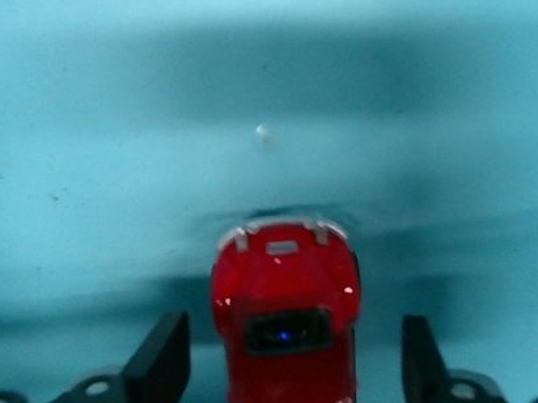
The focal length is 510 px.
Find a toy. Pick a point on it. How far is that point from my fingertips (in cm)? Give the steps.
Where the fingertips would meet: at (298, 339), depth ≈ 16.4 cm
Toy: at (286, 278), depth ≈ 13.7 cm
Forward = object depth − fingertip depth = 13.7 − 16.4 = -2.7 cm
Right of the fingertips ≈ -0.2 cm
Down from the fingertips ≈ -2.7 cm
Distance = √(forward² + right² + down²) = √((-2.7)² + (-0.2)² + (-2.7)²) = 3.8 cm
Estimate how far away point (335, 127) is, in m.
0.163
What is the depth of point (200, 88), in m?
0.155
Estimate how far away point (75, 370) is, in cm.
18.2
